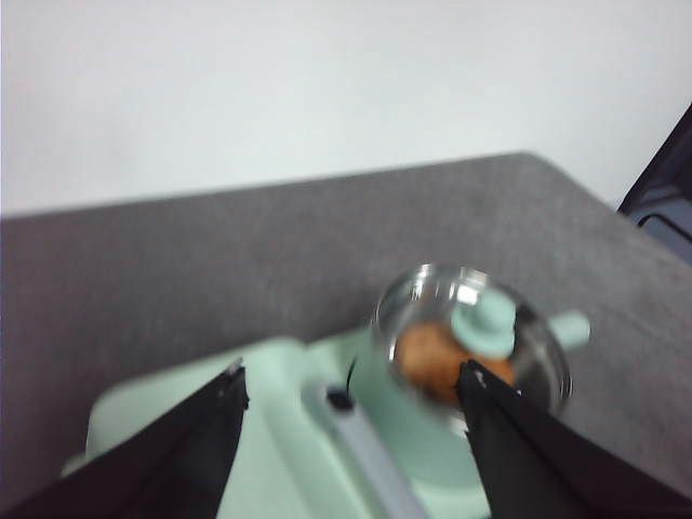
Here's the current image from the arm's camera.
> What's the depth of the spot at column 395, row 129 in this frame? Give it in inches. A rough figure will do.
30 in.
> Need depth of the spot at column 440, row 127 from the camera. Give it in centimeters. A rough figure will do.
82 cm.
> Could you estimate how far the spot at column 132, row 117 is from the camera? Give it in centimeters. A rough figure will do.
54 cm.
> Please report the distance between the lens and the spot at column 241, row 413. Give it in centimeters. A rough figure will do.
12 cm.
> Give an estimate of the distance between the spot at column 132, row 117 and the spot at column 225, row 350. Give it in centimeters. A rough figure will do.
28 cm.
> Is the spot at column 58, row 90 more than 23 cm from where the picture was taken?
Yep.
